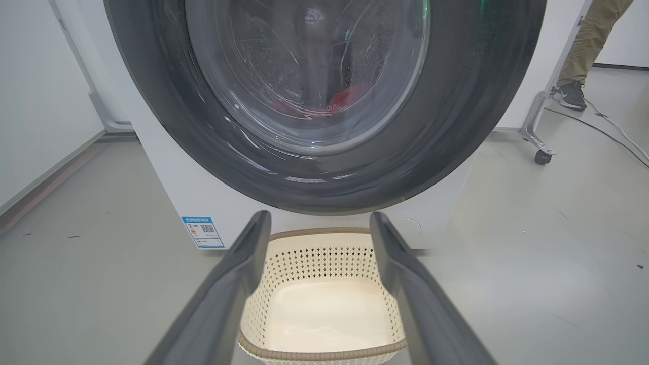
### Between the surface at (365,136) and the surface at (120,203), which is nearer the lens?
surface at (365,136)

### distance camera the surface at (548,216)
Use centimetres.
72.3

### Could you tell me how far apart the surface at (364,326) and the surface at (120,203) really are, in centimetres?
82.8

